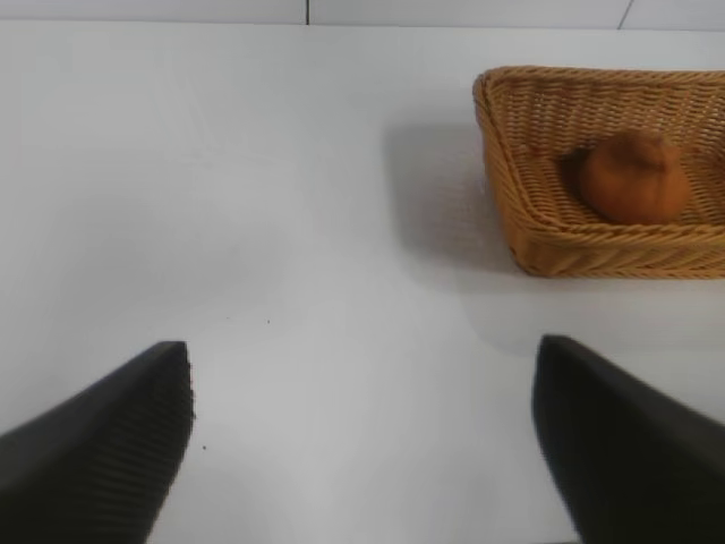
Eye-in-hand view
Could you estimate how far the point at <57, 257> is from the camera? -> 44.2 centimeters, roughly.
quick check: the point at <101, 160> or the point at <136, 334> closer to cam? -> The point at <136, 334> sits closer.
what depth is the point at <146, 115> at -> The depth is 55.1 centimeters.
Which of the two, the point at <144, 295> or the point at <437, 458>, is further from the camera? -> The point at <144, 295> is the more distant one.
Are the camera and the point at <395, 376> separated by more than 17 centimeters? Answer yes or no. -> Yes
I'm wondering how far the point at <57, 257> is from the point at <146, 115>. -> The distance is about 17.4 centimeters.
